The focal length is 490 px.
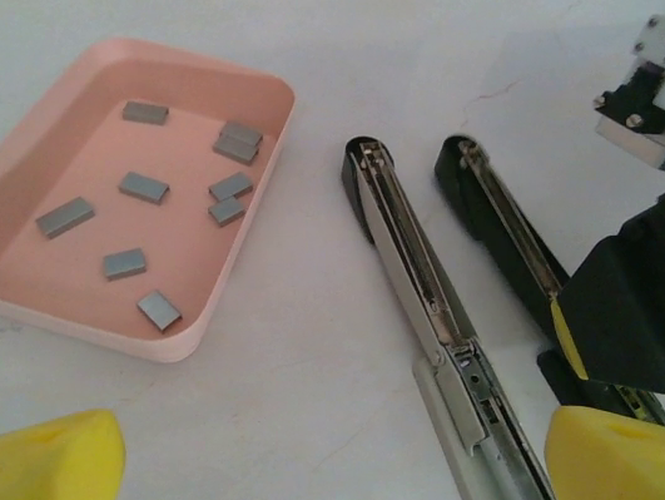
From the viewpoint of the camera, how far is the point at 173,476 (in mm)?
212

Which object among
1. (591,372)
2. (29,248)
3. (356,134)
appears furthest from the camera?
(356,134)

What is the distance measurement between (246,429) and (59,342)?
101mm

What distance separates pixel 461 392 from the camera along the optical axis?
8.78 inches

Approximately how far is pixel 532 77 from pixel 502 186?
0.557 ft

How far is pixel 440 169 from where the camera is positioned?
1.057 ft

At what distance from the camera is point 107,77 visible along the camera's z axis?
0.30m

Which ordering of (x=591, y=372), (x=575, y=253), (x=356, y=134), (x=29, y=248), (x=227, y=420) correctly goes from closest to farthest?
(x=591, y=372)
(x=227, y=420)
(x=29, y=248)
(x=575, y=253)
(x=356, y=134)

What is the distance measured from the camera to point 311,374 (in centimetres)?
24.5

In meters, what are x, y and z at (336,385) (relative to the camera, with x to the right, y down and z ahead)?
(0.002, 0.067, 0.244)

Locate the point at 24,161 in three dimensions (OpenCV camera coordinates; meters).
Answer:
(-0.162, -0.047, 0.255)

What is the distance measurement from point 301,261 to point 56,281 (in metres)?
0.13

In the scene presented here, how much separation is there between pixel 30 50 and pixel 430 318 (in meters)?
0.33

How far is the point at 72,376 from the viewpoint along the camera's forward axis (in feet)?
0.75

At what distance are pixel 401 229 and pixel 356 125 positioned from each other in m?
0.11

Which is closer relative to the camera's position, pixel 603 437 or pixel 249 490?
pixel 603 437

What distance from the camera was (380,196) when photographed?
0.916ft

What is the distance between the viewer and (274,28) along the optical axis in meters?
0.40

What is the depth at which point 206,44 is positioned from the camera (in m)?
0.37

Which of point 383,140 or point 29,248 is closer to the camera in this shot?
point 29,248

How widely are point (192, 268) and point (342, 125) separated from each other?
15.1 centimetres

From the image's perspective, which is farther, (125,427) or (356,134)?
(356,134)

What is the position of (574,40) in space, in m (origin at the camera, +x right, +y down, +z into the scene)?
(0.220, -0.190, 0.447)
